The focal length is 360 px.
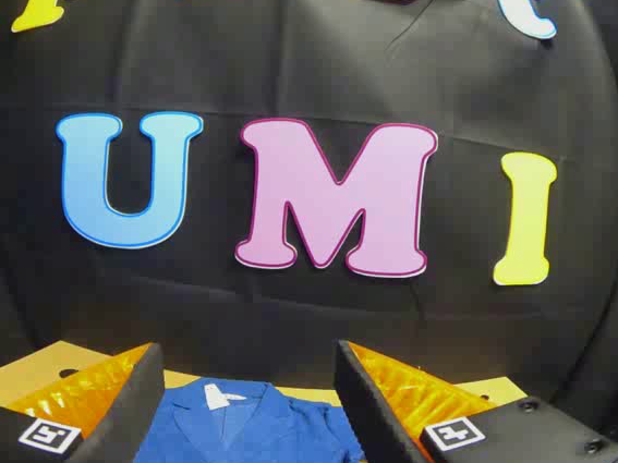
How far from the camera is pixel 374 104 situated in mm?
621

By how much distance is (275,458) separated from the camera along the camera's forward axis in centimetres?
43.4

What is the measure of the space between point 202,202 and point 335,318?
363 millimetres

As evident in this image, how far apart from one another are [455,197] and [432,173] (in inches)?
2.77

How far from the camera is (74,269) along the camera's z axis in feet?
2.112

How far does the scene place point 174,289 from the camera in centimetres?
65.8

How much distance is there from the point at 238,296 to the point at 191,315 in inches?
4.46

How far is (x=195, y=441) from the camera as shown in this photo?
1.480 ft

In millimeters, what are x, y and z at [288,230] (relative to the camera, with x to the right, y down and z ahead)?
(-37, -2, 636)

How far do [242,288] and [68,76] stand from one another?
2.167 ft

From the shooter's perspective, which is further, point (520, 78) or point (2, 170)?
point (520, 78)

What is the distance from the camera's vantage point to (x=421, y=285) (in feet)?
2.140

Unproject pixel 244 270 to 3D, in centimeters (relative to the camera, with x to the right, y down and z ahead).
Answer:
(-12.0, 8.6, 65.1)

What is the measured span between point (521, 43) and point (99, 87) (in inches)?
40.10

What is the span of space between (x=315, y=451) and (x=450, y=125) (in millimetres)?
702

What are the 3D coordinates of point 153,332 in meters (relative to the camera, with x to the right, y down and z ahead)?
(-0.326, 0.259, 0.677)

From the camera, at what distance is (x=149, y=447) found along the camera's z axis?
404 millimetres

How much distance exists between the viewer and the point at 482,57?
62.8cm

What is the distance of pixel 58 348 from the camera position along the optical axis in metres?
0.642
